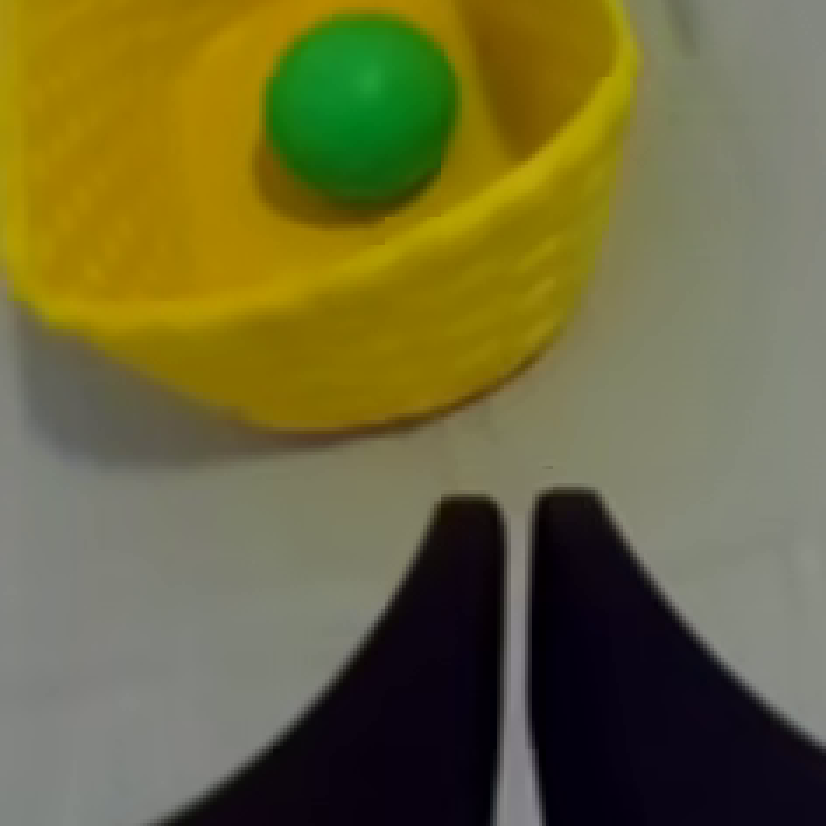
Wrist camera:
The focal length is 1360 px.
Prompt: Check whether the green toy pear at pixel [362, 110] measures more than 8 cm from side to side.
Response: No.

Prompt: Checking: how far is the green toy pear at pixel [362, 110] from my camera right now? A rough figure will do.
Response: 0.45 m.

